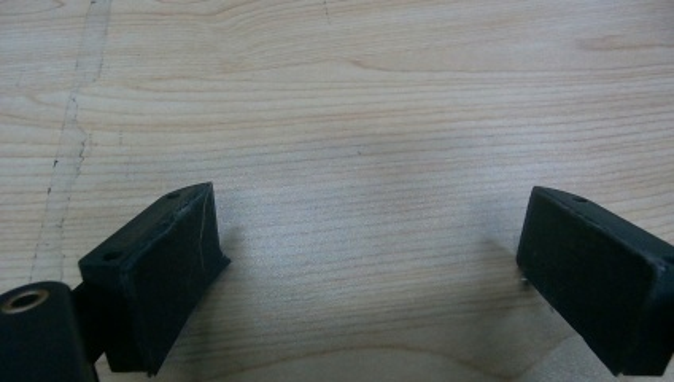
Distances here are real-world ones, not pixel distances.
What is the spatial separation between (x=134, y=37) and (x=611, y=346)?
0.593 feet

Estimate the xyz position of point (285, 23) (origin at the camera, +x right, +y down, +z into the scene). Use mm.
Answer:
(-22, -71, 144)

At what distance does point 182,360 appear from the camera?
0.306 feet

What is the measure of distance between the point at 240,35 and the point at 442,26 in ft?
0.28

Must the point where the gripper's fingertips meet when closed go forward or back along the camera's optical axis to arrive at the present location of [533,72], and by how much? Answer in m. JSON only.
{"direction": "forward", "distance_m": 0.019}

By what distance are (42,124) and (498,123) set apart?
16.5 cm

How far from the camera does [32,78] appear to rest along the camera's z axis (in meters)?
0.13

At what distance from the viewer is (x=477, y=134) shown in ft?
0.40

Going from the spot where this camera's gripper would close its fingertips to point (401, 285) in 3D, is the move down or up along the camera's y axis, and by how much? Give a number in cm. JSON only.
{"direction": "down", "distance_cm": 2.0}

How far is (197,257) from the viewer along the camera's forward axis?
0.08 m

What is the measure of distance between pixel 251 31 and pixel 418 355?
5.30 inches

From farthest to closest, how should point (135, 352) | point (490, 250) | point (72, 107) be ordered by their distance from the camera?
point (72, 107) > point (490, 250) > point (135, 352)

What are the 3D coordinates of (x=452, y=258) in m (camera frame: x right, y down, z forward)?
(0.035, 0.020, 0.104)

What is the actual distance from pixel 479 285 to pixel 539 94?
0.255 feet

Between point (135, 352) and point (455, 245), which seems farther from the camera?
point (455, 245)

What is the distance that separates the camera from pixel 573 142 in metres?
0.12

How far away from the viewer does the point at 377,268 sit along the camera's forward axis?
0.337 ft

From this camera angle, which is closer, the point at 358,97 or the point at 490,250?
the point at 490,250

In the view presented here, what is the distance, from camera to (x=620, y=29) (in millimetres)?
142

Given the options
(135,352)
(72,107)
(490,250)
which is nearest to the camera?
(135,352)

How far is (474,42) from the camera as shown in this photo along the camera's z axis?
0.458 feet

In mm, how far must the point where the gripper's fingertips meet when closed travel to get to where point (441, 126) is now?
42

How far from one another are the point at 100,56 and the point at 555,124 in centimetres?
17.7

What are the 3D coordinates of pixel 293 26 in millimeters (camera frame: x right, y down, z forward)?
(-18, -69, 143)

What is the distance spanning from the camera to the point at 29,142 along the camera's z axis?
0.12m

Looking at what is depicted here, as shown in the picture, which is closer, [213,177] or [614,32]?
[213,177]

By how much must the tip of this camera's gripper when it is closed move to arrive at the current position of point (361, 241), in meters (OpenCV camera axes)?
(-0.002, 0.008, -0.007)
